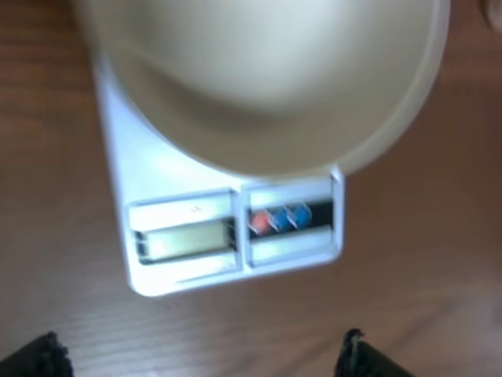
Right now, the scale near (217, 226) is 6.6in from the gripper tips.
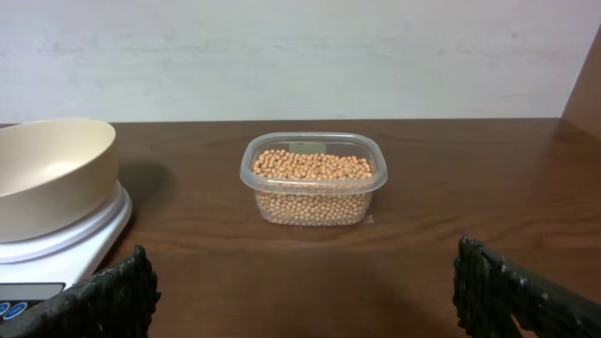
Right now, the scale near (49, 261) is 11.8in from the gripper tips.
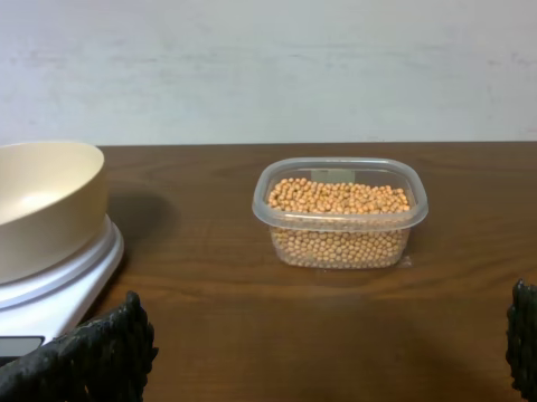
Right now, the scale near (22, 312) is 11.9in from the gripper tips.
